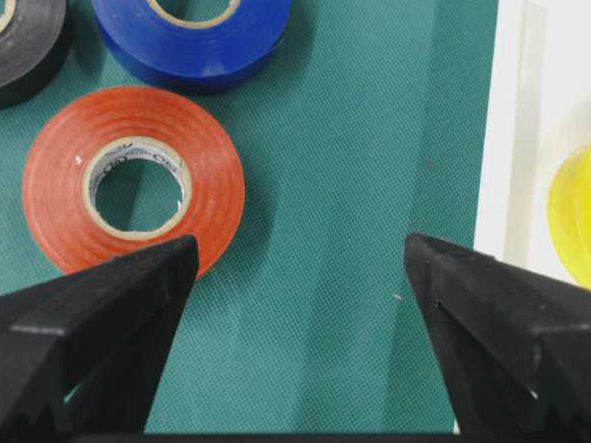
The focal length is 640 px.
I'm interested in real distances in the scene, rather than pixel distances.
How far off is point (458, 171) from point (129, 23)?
0.462 ft

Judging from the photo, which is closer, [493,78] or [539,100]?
[493,78]

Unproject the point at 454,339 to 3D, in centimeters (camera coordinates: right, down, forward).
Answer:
(3.2, 2.4, 12.8)

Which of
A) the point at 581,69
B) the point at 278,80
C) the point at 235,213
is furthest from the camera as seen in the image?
the point at 581,69

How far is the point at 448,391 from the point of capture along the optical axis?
0.126 metres

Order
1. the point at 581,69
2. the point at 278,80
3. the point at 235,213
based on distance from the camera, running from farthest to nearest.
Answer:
the point at 581,69
the point at 278,80
the point at 235,213

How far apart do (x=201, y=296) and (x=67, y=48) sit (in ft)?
0.347

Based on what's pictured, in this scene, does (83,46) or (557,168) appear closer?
(83,46)

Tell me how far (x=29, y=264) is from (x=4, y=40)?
3.06 inches

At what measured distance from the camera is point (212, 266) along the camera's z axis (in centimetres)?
22.2

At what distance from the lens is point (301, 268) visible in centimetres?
24.4

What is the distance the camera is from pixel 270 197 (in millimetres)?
247

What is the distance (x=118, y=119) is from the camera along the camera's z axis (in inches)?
8.80

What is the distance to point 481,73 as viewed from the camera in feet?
0.905

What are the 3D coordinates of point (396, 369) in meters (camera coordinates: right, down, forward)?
(0.038, 0.056, 0.243)

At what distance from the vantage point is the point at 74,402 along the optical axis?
119mm

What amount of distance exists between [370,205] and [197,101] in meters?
0.079

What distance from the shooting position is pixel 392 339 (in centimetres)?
24.5

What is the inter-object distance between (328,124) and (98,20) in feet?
0.309

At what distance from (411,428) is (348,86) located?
13.7cm

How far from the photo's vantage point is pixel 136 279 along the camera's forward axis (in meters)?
0.116

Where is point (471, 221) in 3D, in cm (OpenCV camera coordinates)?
(7.2, 0.0, 26.1)
